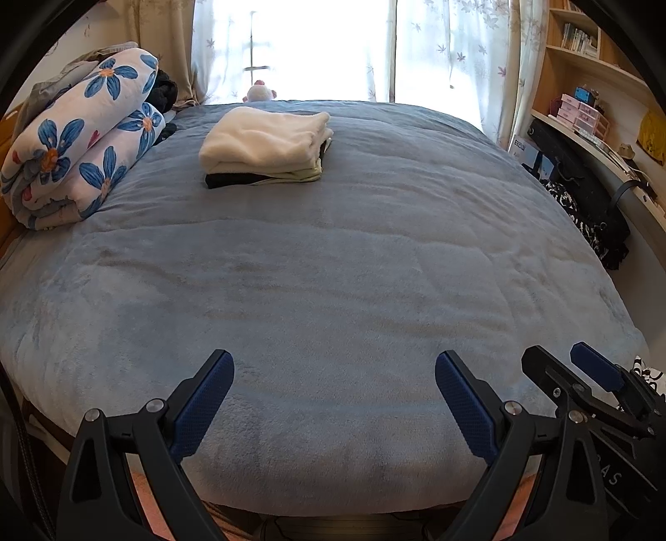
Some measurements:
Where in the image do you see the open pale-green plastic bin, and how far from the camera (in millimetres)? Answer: I can't find the open pale-green plastic bin in this picture.
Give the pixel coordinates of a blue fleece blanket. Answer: (333,258)
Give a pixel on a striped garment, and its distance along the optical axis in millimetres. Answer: This image doesn't seem to have a striped garment in it.
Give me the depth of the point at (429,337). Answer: The camera is 276 mm from the point at (429,337).
